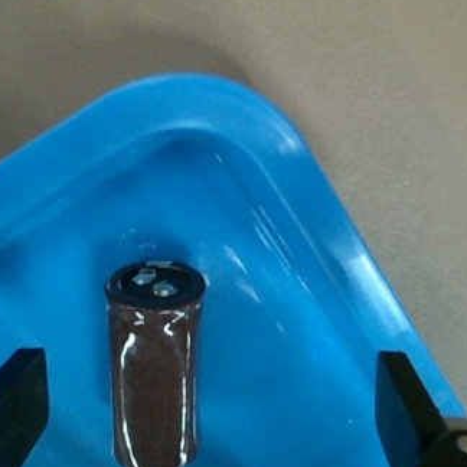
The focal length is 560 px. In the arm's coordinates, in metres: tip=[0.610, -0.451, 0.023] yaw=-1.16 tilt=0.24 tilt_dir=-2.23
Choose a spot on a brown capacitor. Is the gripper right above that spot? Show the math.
Brown capacitor: at (153, 366)
Spot straight below the gripper: (206, 327)
Error right in the image ~ -0.016 m
Error up in the image ~ 0.005 m, ignoring height (the point only appears below the landing spot because of the viewpoint)
Image right, in the arm's axes = (cos(yaw), sin(yaw)) = (cos(-1.16), sin(-1.16)) = (0.399, -0.917)
Image up, in the arm's axes = (-sin(yaw), cos(yaw)) = (0.917, 0.399)
Move = error right * image right + error up * image up = -0.016 * (0.399, -0.917) + 0.005 * (0.917, 0.399) = (-0.002, 0.017) m
Goal = tip + move = (0.610, -0.451) + (-0.002, 0.017) = (0.608, -0.434) m
Distance to move = sqrt((-0.002)**2 + 0.017**2) = 0.017 m
Lined up (within 0.02 m)? 0.017 < 0.02, so yes
